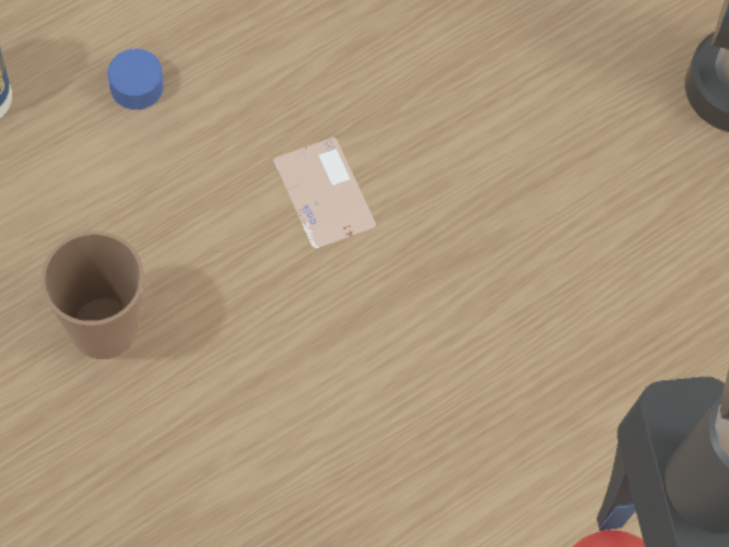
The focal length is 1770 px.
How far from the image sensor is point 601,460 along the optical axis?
1.322m

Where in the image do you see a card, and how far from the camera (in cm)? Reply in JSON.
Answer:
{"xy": [325, 193], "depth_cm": 140.0}

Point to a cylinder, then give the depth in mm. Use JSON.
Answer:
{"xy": [136, 78], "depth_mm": 1406}

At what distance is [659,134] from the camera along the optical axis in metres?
1.437

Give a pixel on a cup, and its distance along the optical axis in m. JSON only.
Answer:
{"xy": [95, 292], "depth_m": 1.341}

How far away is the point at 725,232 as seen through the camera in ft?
4.606

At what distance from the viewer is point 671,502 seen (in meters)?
0.965

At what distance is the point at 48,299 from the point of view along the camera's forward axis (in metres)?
1.250

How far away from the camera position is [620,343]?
1.361 metres

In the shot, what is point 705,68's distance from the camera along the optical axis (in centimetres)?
142.3

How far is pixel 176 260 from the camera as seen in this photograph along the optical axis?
1.371m

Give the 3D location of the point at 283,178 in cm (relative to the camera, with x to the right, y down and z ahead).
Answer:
(-6.4, -7.6, 140.4)
